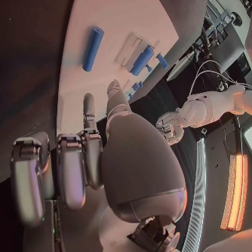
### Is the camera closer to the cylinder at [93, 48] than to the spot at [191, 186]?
yes

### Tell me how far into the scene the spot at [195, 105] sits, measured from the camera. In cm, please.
about 35.8 centimeters

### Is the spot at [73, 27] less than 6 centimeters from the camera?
no

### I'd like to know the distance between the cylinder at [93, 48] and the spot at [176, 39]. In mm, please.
about 350 millimeters

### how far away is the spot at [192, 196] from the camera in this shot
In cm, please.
about 172.5 centimeters

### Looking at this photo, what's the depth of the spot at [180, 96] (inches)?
about 104.7 inches

